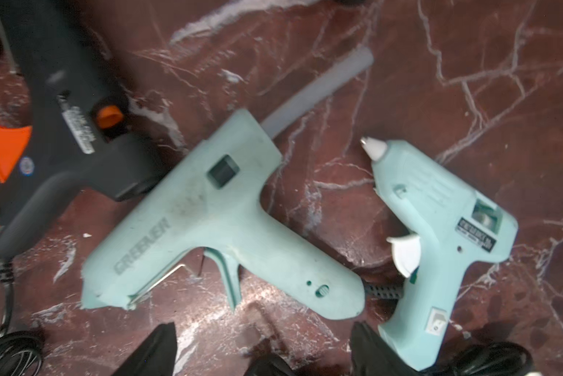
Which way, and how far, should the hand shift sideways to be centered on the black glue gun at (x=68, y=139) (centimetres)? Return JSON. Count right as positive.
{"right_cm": -11.4}

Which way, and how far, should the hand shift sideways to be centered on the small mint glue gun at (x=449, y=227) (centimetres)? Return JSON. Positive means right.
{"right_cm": 11.6}

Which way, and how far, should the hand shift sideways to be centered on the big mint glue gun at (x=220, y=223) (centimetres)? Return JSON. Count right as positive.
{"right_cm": -2.5}

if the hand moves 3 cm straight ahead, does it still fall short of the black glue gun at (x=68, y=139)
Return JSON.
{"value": true}

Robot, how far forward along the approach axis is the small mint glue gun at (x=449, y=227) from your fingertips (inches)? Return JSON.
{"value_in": 2.6}

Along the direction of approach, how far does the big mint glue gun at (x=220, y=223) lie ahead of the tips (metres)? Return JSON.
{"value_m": 0.061}

